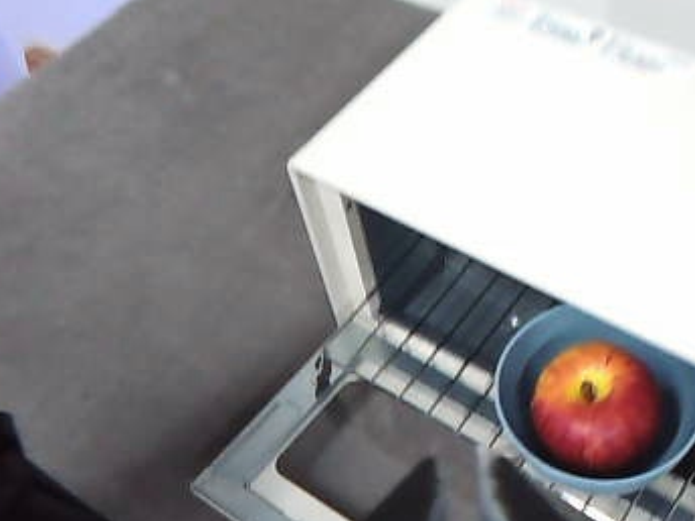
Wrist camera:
Estimate the camera's range to the point at (x=439, y=126).
0.552 m

Report the point-to-point distance between the point at (x=615, y=421) and the point at (x=239, y=27).
0.676 m

Need depth of the point at (x=687, y=108) from the camera.
0.531 m

Estimate the camera's range to the point at (x=65, y=449).
0.694 m

